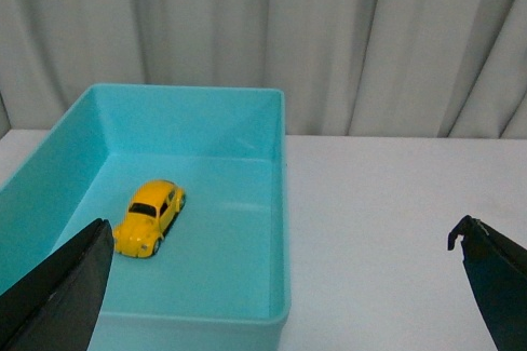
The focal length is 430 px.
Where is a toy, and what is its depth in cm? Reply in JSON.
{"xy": [158, 201], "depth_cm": 40.2}
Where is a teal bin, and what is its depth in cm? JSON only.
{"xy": [93, 158], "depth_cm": 52.1}
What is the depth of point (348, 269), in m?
0.415
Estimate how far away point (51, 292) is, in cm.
7.4
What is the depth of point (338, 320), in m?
0.368
